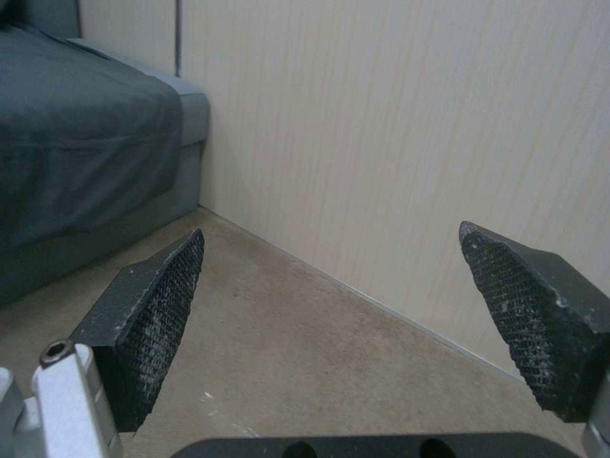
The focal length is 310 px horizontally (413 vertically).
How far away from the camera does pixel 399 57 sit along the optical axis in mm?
620

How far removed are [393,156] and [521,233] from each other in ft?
0.951

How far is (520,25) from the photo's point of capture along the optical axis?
517mm

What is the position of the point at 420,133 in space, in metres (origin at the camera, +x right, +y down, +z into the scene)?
(0.245, -0.149, 0.655)

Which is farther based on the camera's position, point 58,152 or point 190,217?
point 190,217

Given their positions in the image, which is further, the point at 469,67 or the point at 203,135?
the point at 203,135

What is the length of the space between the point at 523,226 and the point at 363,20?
0.456 m

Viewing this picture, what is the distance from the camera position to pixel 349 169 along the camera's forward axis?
30.03 inches

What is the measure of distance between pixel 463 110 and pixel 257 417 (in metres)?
0.600

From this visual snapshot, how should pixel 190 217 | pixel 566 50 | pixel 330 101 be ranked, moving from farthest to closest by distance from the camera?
pixel 190 217, pixel 330 101, pixel 566 50

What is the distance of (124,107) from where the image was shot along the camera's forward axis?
0.723m

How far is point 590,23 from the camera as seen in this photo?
0.479 m

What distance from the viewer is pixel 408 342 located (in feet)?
2.779

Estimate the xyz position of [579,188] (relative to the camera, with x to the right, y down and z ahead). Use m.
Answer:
(0.503, -0.052, 0.562)

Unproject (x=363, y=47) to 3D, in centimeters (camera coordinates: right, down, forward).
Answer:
(12.2, -28.1, 64.5)

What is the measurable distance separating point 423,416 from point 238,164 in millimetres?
694

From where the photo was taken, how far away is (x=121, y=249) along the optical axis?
846mm

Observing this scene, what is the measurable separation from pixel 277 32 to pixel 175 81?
37.1 centimetres

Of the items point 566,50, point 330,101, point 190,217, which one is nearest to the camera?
point 566,50

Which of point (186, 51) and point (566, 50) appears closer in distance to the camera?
point (566, 50)

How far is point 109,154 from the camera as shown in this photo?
697 mm

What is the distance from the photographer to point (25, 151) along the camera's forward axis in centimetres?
54.3

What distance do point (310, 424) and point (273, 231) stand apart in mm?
464
